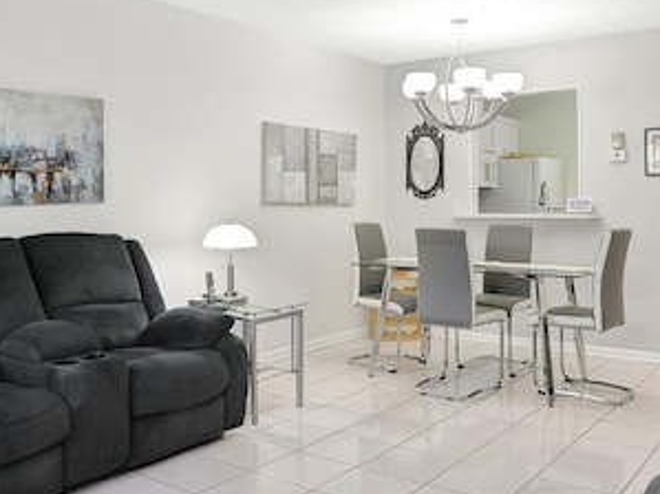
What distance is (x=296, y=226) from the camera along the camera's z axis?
230 inches

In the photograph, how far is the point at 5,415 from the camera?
2.76 metres

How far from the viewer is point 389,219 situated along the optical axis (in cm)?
694

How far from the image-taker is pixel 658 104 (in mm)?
5510

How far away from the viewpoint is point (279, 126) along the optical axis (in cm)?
562

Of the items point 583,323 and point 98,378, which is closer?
point 98,378

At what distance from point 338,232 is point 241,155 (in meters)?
1.38

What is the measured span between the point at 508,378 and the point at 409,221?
81.8 inches

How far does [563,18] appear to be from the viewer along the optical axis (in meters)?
5.18

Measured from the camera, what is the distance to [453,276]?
4709 mm

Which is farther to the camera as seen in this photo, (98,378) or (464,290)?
(464,290)

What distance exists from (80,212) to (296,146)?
2076 mm

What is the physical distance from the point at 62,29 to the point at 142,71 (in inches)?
23.5

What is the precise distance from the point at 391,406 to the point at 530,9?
2800mm

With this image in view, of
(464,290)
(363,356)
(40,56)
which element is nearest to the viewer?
(40,56)

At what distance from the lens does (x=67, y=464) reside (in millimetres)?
3038

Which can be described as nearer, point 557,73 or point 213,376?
point 213,376

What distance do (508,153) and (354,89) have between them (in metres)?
2.08

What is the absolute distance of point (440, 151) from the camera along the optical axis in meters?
6.60

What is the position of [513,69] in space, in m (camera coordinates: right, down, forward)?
(1.54, -1.51, 6.14)

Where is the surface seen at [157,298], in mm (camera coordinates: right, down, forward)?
(-990, 292, 4174)

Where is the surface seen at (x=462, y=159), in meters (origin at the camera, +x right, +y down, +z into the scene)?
(1.18, -0.79, 6.54)

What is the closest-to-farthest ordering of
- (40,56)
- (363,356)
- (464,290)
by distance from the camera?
(40,56), (464,290), (363,356)
